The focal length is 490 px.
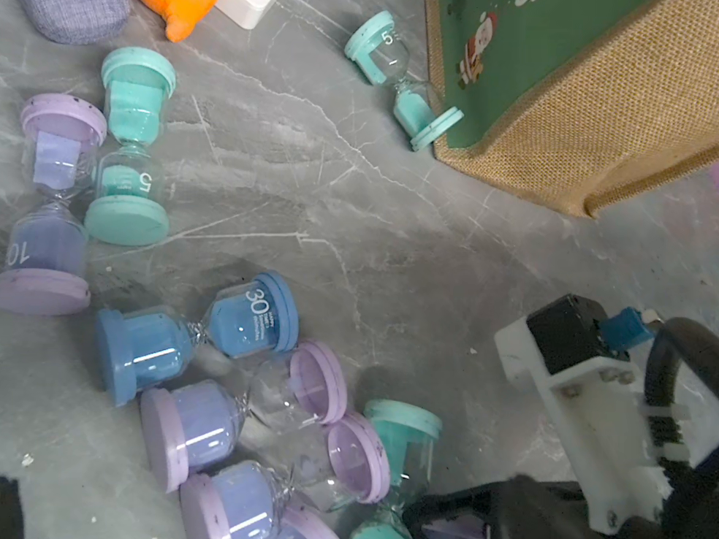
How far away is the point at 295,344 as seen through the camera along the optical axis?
27.0cm

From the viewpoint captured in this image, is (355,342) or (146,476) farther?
(355,342)

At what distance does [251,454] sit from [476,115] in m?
0.296

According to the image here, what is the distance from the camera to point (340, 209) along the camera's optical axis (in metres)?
0.352

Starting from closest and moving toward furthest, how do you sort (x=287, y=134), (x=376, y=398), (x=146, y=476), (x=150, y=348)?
(x=150, y=348) → (x=146, y=476) → (x=376, y=398) → (x=287, y=134)

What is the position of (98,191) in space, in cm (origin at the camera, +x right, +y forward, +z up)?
(-13.9, 23.8, 3.8)

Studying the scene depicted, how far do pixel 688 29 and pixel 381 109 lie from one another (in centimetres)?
19.5

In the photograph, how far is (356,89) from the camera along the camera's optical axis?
397 millimetres

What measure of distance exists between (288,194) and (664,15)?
237mm

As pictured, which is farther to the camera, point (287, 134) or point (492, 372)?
point (492, 372)

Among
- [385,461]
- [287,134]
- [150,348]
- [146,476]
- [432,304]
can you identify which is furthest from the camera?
[432,304]

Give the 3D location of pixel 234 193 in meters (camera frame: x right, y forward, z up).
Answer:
(-0.082, 0.308, 0.047)

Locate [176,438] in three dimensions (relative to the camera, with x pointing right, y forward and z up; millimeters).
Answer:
(-82, 214, -70)

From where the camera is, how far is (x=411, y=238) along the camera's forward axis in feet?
1.251

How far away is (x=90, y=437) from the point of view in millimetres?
228

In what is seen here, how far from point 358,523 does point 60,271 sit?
206 millimetres

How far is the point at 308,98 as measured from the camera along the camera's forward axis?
1.200 ft

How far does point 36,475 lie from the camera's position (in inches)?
8.32

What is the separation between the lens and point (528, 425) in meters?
0.387

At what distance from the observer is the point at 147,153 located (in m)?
0.260

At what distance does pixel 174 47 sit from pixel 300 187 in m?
0.127

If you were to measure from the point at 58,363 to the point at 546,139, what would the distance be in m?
0.356

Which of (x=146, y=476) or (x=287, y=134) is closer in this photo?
(x=146, y=476)
